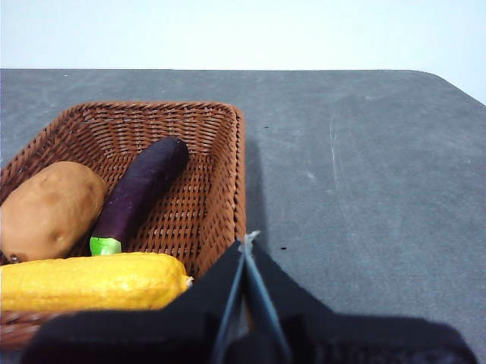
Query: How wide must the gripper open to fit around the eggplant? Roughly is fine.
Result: Approximately 4 cm
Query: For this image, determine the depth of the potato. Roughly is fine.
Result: Approximately 23 cm
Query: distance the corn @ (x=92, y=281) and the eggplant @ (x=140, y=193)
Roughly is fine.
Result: Approximately 10 cm
